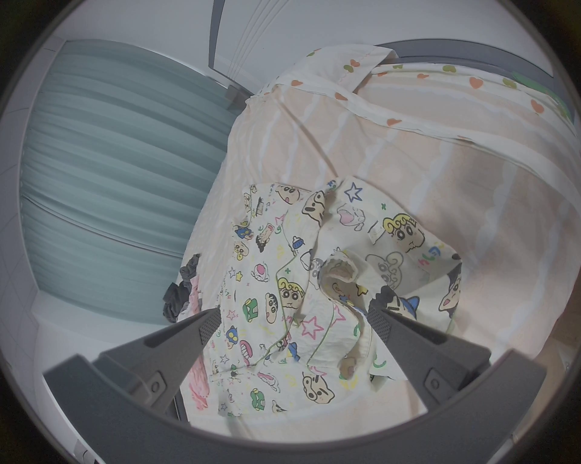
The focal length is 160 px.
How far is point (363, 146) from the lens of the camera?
18.1 cm

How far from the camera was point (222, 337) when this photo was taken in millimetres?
347

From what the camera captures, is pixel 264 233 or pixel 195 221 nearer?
pixel 264 233

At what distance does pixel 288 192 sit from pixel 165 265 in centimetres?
196.2

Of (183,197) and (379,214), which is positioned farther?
(183,197)

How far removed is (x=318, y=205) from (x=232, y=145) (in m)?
0.565

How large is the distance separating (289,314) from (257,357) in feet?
0.438

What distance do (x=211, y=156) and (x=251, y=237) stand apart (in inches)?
51.39

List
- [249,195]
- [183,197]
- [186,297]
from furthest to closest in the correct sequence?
1. [183,197]
2. [186,297]
3. [249,195]

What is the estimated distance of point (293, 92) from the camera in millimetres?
239

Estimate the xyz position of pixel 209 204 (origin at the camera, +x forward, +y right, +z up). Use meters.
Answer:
(0.930, -0.518, 0.182)

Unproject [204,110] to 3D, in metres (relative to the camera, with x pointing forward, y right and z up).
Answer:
(1.030, -0.747, 1.053)

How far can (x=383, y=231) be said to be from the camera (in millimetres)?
152

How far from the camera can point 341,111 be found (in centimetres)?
20.2

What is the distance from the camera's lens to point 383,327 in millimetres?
68

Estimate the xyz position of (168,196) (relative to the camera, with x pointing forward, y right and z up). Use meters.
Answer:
(1.211, -1.142, 0.333)

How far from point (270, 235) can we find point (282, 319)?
0.151m

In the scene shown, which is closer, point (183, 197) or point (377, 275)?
point (377, 275)

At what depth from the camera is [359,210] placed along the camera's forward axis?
0.577ft

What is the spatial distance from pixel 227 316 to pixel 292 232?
29.1cm

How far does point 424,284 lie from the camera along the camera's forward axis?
109mm

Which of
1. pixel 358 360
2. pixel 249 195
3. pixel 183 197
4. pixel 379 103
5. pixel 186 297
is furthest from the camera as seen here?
pixel 183 197

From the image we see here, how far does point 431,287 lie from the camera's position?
3.62 inches
